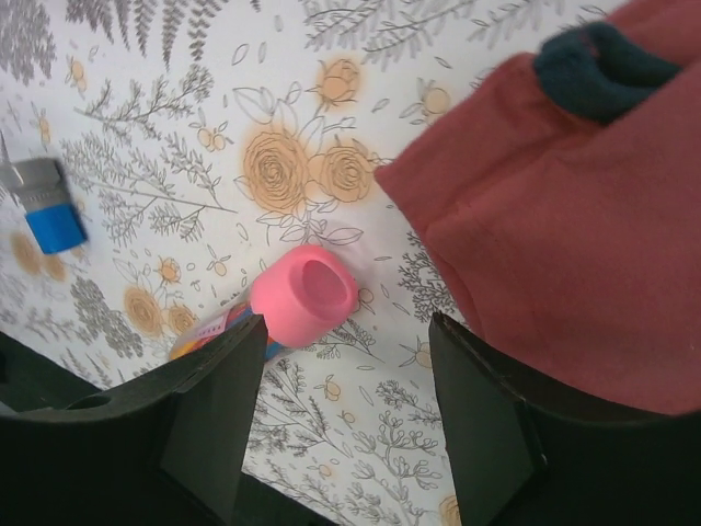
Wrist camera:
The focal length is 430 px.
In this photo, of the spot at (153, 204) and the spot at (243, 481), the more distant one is the spot at (243, 481).
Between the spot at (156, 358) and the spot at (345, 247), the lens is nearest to the spot at (345, 247).
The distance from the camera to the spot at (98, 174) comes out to 28.6 centimeters.
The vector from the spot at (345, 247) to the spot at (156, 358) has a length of 20.4 centimeters.
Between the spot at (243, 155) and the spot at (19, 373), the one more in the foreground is the spot at (243, 155).
